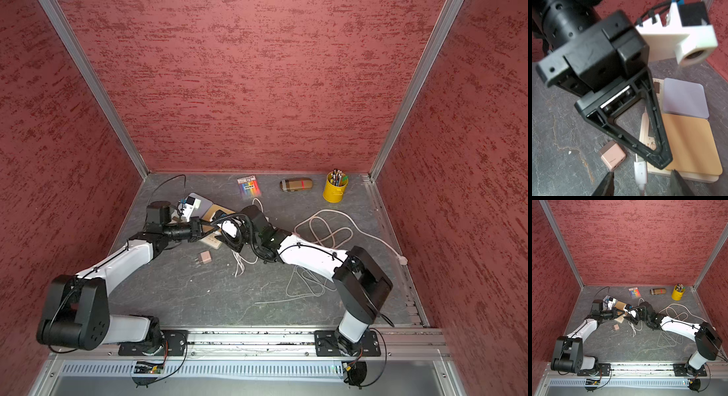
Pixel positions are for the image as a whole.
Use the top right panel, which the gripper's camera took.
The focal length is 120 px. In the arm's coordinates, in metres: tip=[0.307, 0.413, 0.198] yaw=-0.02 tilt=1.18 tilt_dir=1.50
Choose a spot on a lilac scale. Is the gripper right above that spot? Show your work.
Lilac scale: at (683, 98)
Going straight down, the gripper lands at: (639, 184)
Gap right in the picture ≈ 0.138 m
Gap up in the picture ≈ 0.232 m
Picture right, in the arm's axes = (cos(yaw), sin(yaw)) = (cos(-0.02), sin(-0.02)) = (1.000, -0.020)
Picture up, in the arm's axes = (-sin(yaw), cos(yaw)) = (0.020, 1.000)
Move = gap right × picture right + gap up × picture up = 0.138 × (1.000, -0.020) + 0.232 × (0.020, 1.000) = (0.143, 0.229) m
Target = tip + move = (0.307, 0.413) + (0.143, 0.229) = (0.450, 0.642) m
Length of the move = √(0.143² + 0.229²) = 0.270 m
Lined up (within 0.02 m)? 0.270 ≥ 0.02, so no
